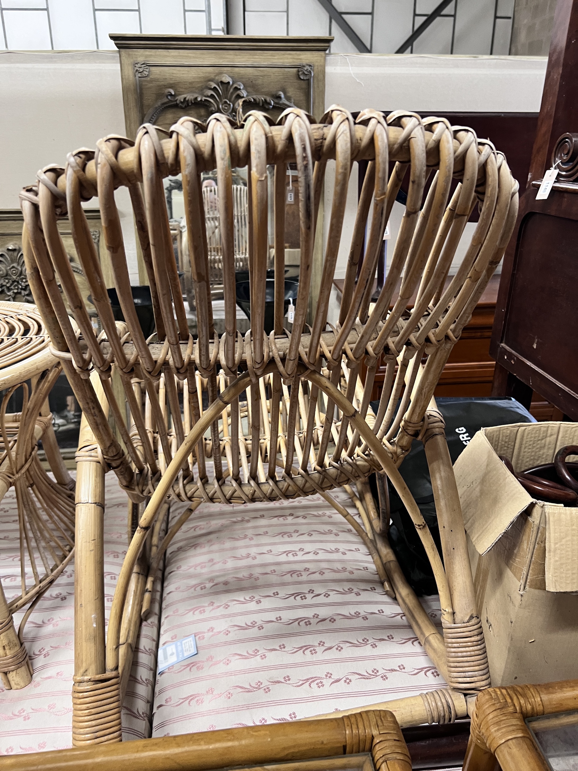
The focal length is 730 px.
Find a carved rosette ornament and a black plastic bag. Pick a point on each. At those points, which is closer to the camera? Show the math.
Carved rosette ornament: at (224, 98), depth ≈ 195.1 cm
Black plastic bag: at (421, 486), depth ≈ 143.9 cm
Comparison: 143.9 < 195.1
Closer: black plastic bag
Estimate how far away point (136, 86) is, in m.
1.914
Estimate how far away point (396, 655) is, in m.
1.225
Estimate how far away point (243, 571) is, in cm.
140.8
